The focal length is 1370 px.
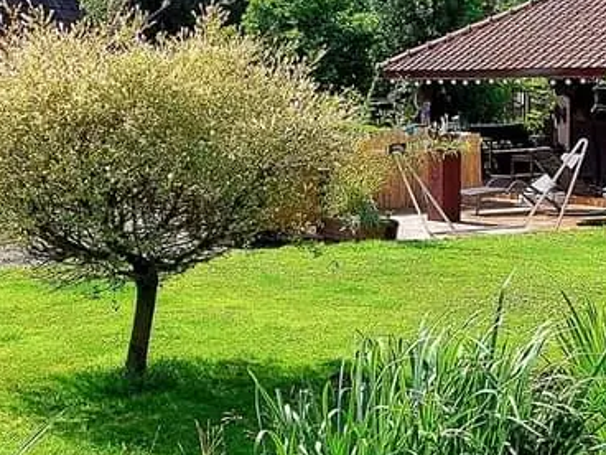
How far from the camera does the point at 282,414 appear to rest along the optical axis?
20.8 feet

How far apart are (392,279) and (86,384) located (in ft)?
15.6

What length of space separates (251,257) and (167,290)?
219 cm

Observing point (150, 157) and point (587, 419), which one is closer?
point (587, 419)

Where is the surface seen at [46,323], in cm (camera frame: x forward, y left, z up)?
(1074, 201, -75)

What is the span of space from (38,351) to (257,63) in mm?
2732

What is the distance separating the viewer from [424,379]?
568 centimetres

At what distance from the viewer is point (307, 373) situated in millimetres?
9113

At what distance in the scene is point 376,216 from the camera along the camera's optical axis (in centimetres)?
1567

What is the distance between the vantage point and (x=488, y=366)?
5710mm

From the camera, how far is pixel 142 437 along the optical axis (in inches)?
304

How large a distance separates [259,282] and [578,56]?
8.11m

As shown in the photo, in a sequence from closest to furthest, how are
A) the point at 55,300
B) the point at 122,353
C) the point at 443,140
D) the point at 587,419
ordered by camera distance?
the point at 587,419
the point at 122,353
the point at 55,300
the point at 443,140

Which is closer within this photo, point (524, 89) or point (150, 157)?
point (150, 157)

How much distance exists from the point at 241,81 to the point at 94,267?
1456 mm

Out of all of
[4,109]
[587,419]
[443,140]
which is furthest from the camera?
[443,140]

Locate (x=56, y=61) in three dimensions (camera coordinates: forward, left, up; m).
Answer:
(7.73, 1.41, 0.95)

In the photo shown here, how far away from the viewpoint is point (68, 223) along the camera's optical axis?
26.0 ft

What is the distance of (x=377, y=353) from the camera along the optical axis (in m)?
6.48

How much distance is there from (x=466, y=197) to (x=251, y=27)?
30.2 ft

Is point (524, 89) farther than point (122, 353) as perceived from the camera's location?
Yes

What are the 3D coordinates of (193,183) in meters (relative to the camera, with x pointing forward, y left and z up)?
(7.83, 0.63, 0.25)

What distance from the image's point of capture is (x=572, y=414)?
5.66m
